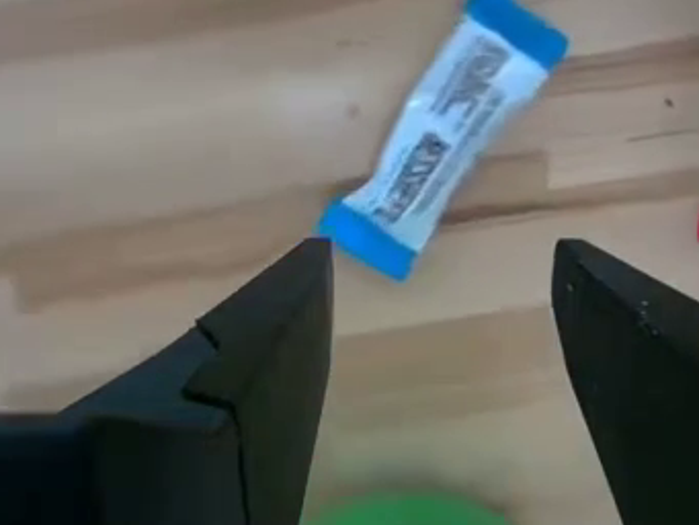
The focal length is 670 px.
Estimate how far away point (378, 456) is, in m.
0.261
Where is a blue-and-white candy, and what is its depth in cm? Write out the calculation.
Position in the image: (443, 152)
Endpoints: (360, 261), (528, 8)
Span in pixels = √((528 − 360)² + (261 − 8)²) = 304 px
Real span ≈ 9.3 cm
Distance from the camera = focal length × real span ÷ span in pixels = 670 × 9.3 ÷ 304 = 20.5 cm
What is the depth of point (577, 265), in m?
0.094
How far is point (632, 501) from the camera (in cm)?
8.1
